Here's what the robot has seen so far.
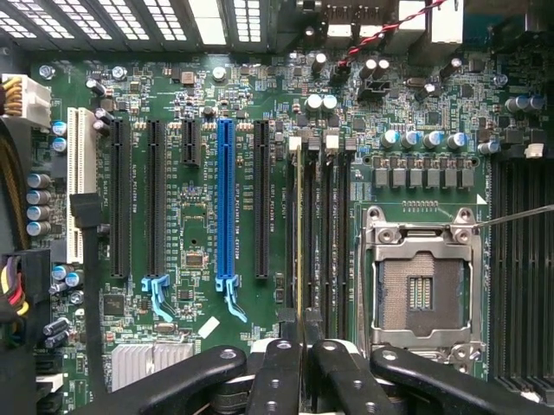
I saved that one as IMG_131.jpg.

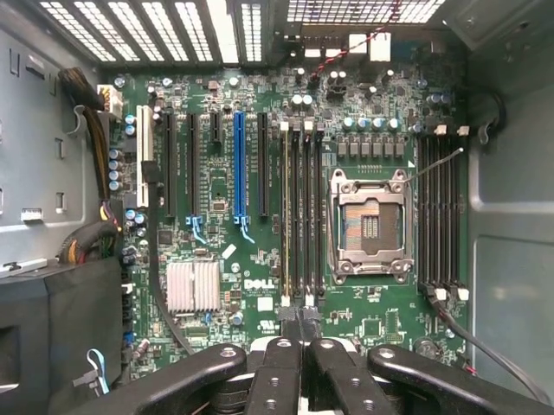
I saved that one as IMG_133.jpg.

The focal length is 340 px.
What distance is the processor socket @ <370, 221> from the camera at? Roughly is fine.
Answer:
It's roughly 31 centimetres from the lens.
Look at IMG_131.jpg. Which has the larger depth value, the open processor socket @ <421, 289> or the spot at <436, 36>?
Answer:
The open processor socket @ <421, 289> is the farther one.
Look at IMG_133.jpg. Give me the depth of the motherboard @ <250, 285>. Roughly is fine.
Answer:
Close to 30 centimetres.
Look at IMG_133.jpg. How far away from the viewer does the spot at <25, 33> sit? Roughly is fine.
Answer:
About 21 centimetres.
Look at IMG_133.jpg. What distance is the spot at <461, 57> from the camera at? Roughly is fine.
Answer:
I'd estimate 31 centimetres.
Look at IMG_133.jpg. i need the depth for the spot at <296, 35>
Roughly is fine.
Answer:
About 28 centimetres from the camera.
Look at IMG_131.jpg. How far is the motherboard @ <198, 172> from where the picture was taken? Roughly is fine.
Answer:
20 centimetres or so.
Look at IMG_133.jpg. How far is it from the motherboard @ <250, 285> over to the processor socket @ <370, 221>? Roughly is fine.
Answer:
That's roughly 12 centimetres.
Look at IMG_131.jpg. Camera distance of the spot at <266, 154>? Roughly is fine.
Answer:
About 20 centimetres from the camera.
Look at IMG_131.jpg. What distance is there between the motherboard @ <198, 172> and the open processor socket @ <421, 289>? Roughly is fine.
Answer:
It comes to 15 centimetres.
